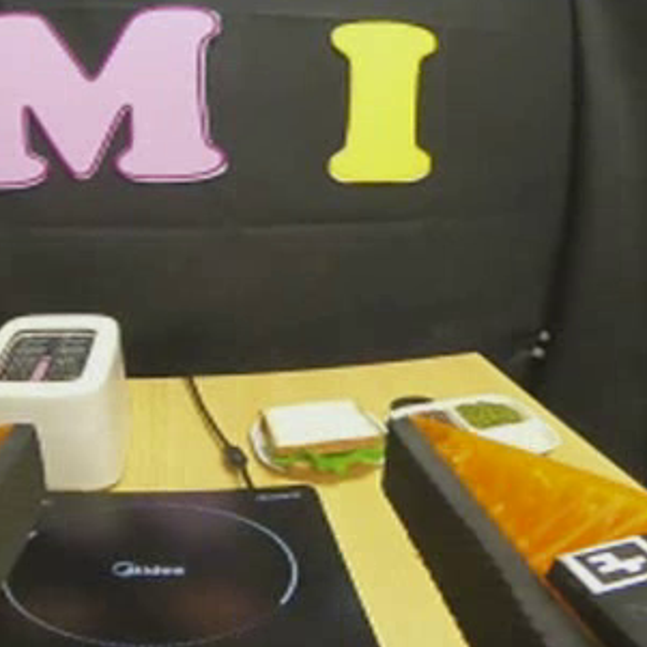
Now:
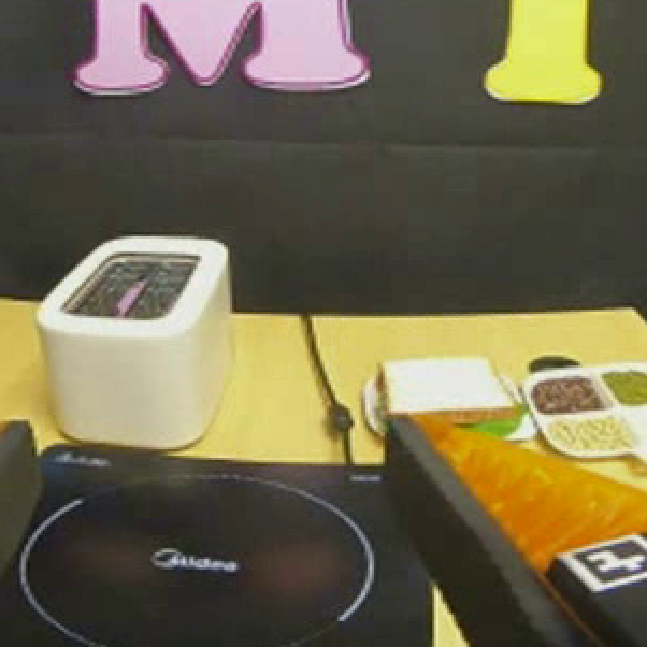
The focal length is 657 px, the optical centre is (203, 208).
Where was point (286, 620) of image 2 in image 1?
[236, 608]
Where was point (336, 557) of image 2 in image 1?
[265, 560]
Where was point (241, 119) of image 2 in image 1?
[114, 209]
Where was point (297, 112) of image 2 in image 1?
[164, 202]
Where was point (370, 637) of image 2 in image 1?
[312, 614]
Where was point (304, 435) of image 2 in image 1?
[207, 470]
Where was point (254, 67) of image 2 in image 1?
[125, 163]
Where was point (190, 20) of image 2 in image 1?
[67, 120]
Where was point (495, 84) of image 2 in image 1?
[337, 169]
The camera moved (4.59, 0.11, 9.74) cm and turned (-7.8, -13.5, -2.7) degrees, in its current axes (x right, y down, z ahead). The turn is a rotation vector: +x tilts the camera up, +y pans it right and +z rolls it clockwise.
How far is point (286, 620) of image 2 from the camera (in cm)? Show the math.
Match in image 1: (236, 608)
Lens distortion: too large to triangulate
Depth ≈ 27.0 cm
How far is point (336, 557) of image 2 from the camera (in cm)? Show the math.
Match in image 1: (265, 560)
Lens distortion: too large to triangulate
Depth ≈ 31.8 cm
